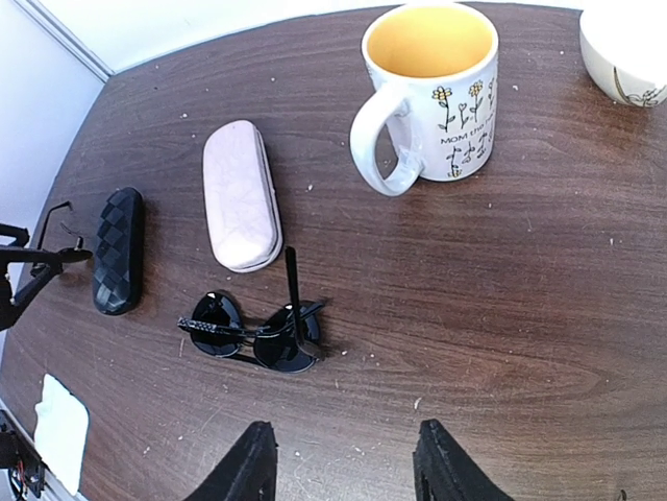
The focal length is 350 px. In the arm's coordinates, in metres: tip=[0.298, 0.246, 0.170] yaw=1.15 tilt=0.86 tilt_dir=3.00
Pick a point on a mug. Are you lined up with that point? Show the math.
Mug: at (429, 54)
Spot straight below the gripper: (413, 407)
Offset right in the picture ≈ 0.051 m
Offset up in the picture ≈ 0.239 m
Picture right, in the arm's axes = (cos(yaw), sin(yaw)) = (cos(1.15), sin(1.15)) = (0.408, 0.913)
Picture up, in the arm's axes = (-sin(yaw), cos(yaw)) = (-0.913, 0.408)
Move = offset right · picture right + offset up · picture up = 0.051 · (0.408, 0.913) + 0.239 · (-0.913, 0.408) = (-0.197, 0.144) m
Goal = tip + move = (0.298, 0.246) + (-0.197, 0.144) = (0.101, 0.390) m
Length of the move = √((-0.197)² + 0.144²) = 0.244 m
Lined up (within 0.02 m)? 0.244 ≥ 0.02, so no
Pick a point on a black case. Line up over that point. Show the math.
Black case: at (119, 247)
Spot straight below the gripper: (413, 407)
Offset right in the picture ≈ -0.296 m
Offset up in the picture ≈ 0.152 m
Picture right, in the arm's axes = (cos(yaw), sin(yaw)) = (cos(1.15), sin(1.15)) = (0.408, 0.913)
Picture up, in the arm's axes = (-sin(yaw), cos(yaw)) = (-0.913, 0.408)
Move = offset right · picture right + offset up · picture up = -0.296 · (0.408, 0.913) + 0.152 · (-0.913, 0.408) = (-0.260, -0.208) m
Goal = tip + move = (0.298, 0.246) + (-0.260, -0.208) = (0.038, 0.038) m
Length of the move = √((-0.260)² + (-0.208)²) = 0.333 m
Lined up before moving (within 0.02 m)? 0.333 ≥ 0.02, so no
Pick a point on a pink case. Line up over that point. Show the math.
Pink case: at (240, 193)
Spot straight below the gripper: (413, 407)
Offset right in the picture ≈ -0.129 m
Offset up in the picture ≈ 0.176 m
Picture right, in the arm's axes = (cos(yaw), sin(yaw)) = (cos(1.15), sin(1.15)) = (0.408, 0.913)
Picture up, in the arm's axes = (-sin(yaw), cos(yaw)) = (-0.913, 0.408)
Move = offset right · picture right + offset up · picture up = -0.129 · (0.408, 0.913) + 0.176 · (-0.913, 0.408) = (-0.213, -0.046) m
Goal = tip + move = (0.298, 0.246) + (-0.213, -0.046) = (0.085, 0.200) m
Length of the move = √((-0.213)² + (-0.046)²) = 0.218 m
Lined up before moving (within 0.02 m)? 0.218 ≥ 0.02, so no
